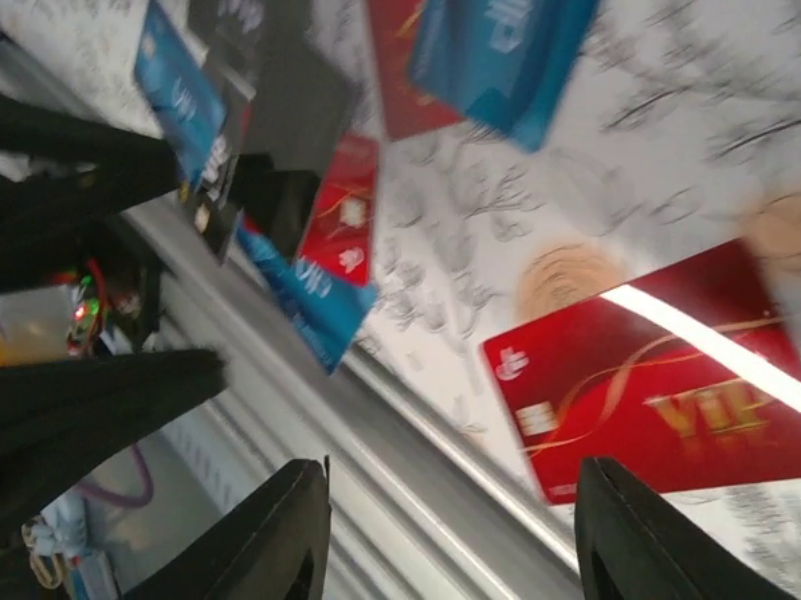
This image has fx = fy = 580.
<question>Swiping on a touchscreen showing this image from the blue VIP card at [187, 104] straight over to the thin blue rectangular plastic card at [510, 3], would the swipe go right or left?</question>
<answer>Right.</answer>
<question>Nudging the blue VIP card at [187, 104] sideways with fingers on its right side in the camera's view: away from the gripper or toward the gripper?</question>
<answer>Away from the gripper.</answer>
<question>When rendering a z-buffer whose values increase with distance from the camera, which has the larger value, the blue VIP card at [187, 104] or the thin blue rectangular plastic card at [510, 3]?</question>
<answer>The blue VIP card.</answer>
